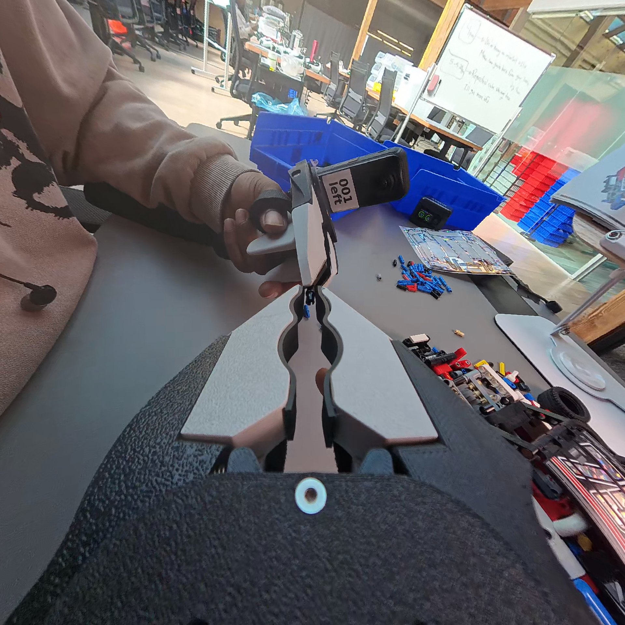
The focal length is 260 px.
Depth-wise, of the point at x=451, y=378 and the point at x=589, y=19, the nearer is the point at x=451, y=378.
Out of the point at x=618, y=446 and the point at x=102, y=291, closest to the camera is the point at x=102, y=291.
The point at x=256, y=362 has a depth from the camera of 3.3 inches.
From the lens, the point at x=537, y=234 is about 158.7 inches away.
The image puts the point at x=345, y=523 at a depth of 1.8 inches.
